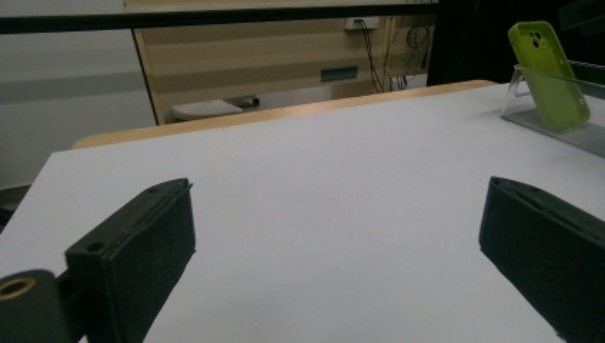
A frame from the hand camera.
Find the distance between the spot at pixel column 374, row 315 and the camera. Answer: around 18.4 cm
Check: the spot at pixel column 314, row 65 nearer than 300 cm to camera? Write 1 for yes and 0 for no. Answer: 1
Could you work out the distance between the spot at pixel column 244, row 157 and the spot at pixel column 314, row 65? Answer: around 128.5 cm
